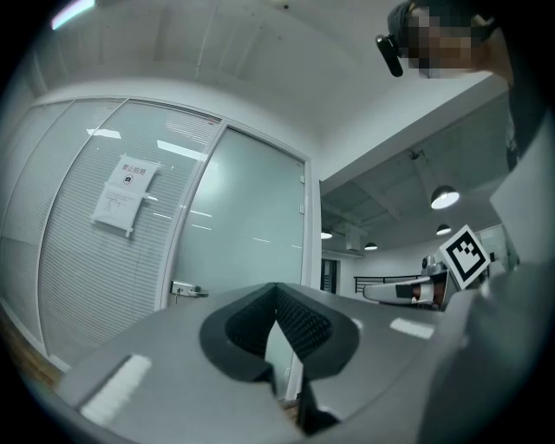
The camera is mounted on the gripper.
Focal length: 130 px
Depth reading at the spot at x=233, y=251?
Around 72.9 cm.
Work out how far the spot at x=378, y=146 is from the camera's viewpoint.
It's roughly 75.8 cm from the lens.
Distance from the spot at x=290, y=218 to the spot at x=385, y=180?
Just about 317.7 cm.
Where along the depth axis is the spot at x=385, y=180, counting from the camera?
Approximately 261.5 cm.
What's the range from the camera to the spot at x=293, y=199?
It's roughly 104.8 cm from the lens.
